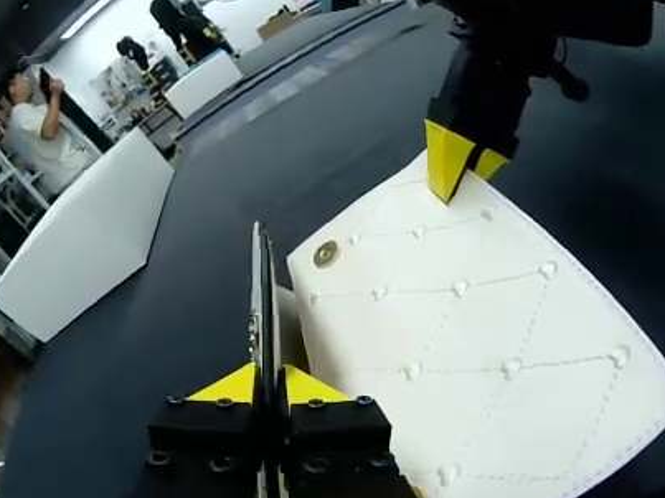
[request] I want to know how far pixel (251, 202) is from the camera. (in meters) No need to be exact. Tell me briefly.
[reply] In camera coordinates, pixel (251, 202) has a depth of 0.44 m.
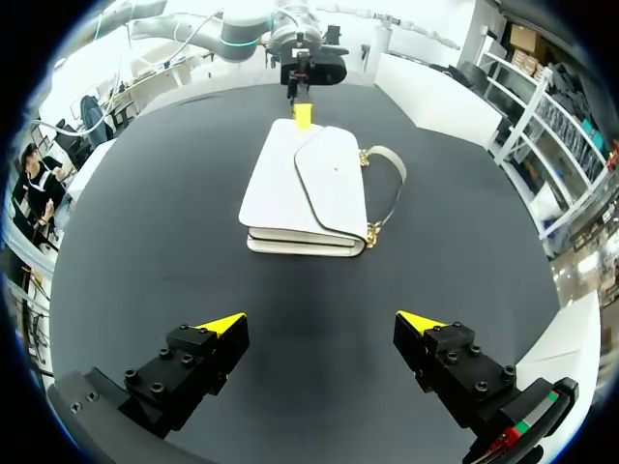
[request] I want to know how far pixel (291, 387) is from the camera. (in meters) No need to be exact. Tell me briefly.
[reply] In camera coordinates, pixel (291, 387) has a depth of 0.17 m.
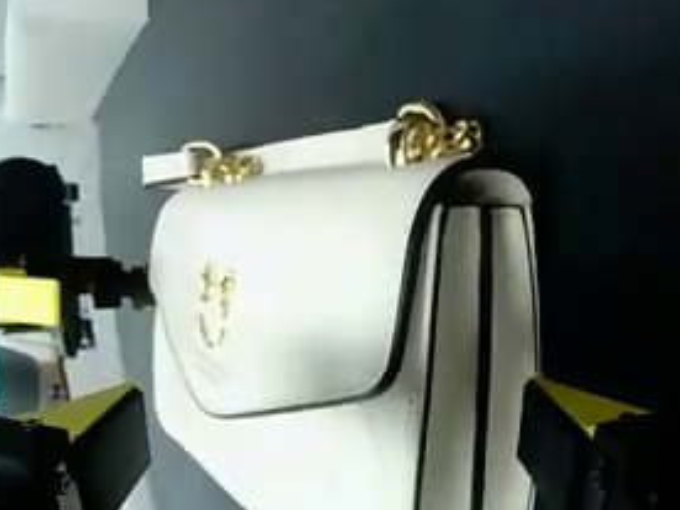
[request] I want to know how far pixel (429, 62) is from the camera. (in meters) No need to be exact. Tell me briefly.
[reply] In camera coordinates, pixel (429, 62) has a depth of 0.17 m.
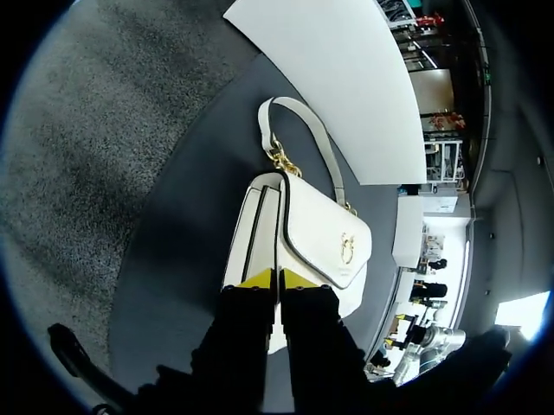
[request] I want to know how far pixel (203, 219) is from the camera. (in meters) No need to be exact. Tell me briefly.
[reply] In camera coordinates, pixel (203, 219) has a depth of 0.14 m.
